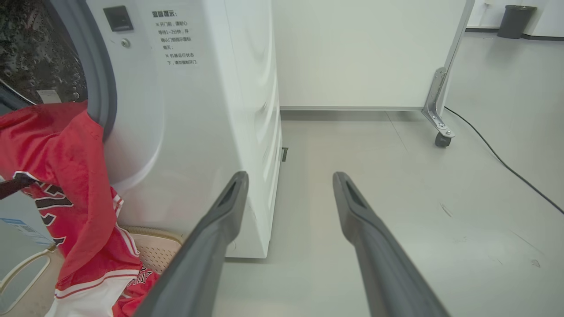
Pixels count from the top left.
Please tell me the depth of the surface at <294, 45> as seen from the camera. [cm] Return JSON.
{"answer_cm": 74}
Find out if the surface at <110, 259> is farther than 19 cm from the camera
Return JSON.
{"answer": true}
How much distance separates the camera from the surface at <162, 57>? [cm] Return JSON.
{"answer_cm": 20}
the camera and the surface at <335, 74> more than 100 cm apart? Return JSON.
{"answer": false}
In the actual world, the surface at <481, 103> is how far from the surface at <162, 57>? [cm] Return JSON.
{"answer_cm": 136}
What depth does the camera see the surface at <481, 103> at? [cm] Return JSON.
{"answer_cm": 100}
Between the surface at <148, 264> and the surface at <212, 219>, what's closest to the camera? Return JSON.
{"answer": "surface at <212, 219>"}
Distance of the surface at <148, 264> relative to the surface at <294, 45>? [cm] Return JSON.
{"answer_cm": 78}
